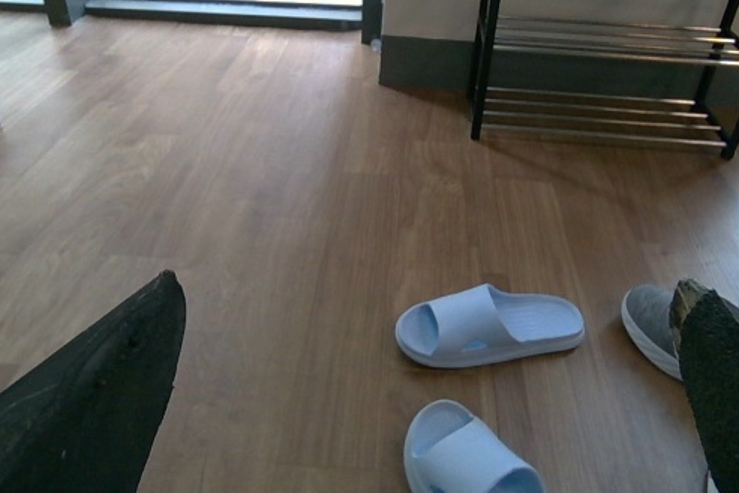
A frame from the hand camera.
(1) Determine whether the slipper at (483,324) is wider than 7 centimetres. Answer in JSON.
Solution: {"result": true}
(2) Range to the grey knit shoe at (646,301) in centimetres? Answer in JSON.
Solution: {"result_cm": 75.7}
(3) The slipper at (483,324) is how far from the camera in centimetres? Answer in JSON.
Solution: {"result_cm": 69.4}
